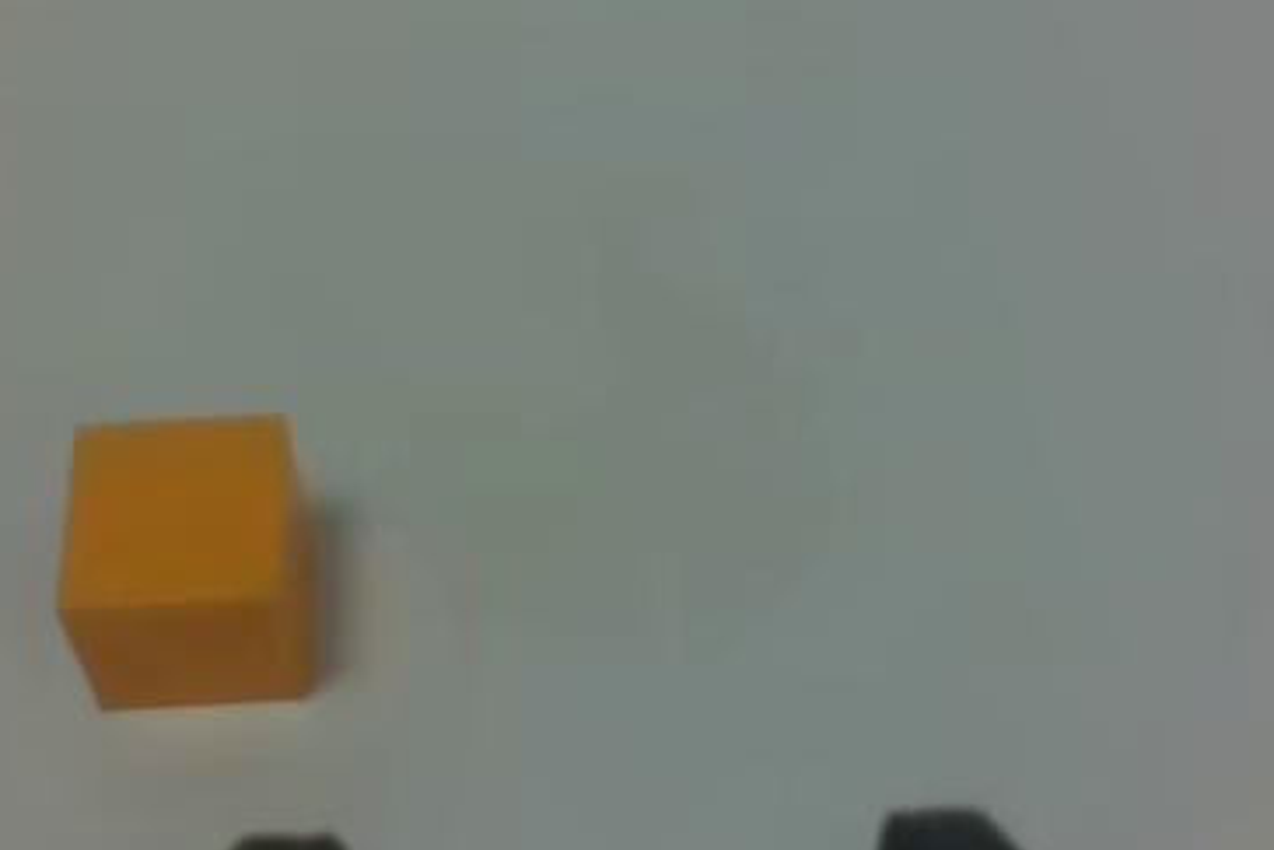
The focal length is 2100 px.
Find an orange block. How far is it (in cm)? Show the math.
Position in the image: (183, 596)
Edge pixels: (175, 424), (190, 703)
Span in pixels = sqrt((190 - 175)^2 + (703 - 424)^2) = 279 px
Physical span ≈ 5.3 cm
Depth = focal length * physical span / span in pixels = 2100 * 5.3 / 279 = 39.9 cm
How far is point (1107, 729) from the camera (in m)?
0.388
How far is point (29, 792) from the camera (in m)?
0.392
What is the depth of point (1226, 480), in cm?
42.1
